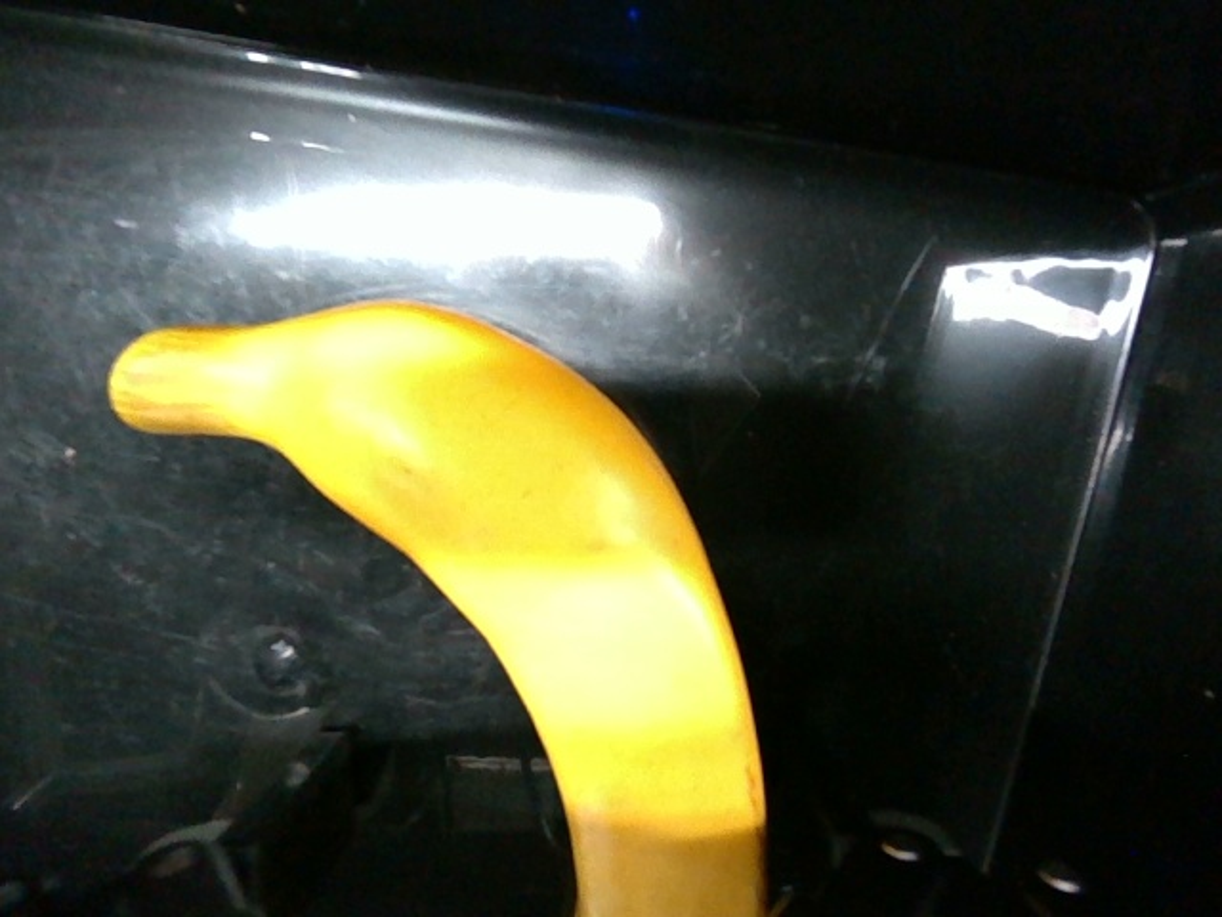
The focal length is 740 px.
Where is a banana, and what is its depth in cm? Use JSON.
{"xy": [573, 574], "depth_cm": 10.1}
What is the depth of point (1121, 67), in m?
0.094
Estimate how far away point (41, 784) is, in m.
0.147
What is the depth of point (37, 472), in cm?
13.6
